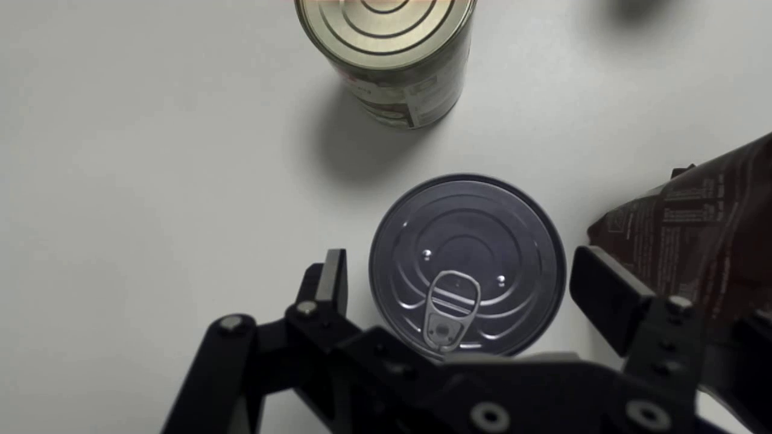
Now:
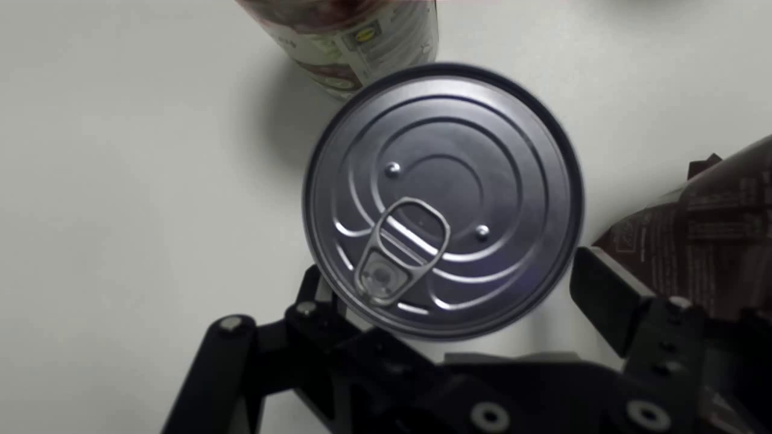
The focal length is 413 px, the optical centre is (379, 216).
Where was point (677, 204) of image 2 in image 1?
[658, 196]
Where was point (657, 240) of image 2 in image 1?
[643, 225]
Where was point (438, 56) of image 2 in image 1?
[464, 90]
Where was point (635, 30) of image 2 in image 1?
[619, 61]
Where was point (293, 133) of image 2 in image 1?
[345, 151]
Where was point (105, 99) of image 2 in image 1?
[181, 128]
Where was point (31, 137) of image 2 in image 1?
[117, 162]
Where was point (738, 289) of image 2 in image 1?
[699, 257]
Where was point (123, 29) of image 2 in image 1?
[194, 69]
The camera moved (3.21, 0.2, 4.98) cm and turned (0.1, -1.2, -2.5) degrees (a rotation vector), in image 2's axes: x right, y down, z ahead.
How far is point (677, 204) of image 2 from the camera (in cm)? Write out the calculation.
Same point in image 1: (658, 196)
Lens distortion: small
Corrected for the turn = (658, 196) rotated by (-0.1, 1.2, 2.5) degrees = (671, 209)
Parallax in x = 671 - 677 = -6 px, too small to triangulate
Estimated depth ≈ 14.5 cm
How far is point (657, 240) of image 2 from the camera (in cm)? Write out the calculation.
Same point in image 1: (643, 225)
Lens distortion: small
Corrected for the turn = (643, 225) rotated by (-0.1, 1.2, 2.5) degrees = (655, 238)
Parallax in x = 655 - 657 = -2 px, too small to triangulate
Estimated depth ≈ 14.9 cm
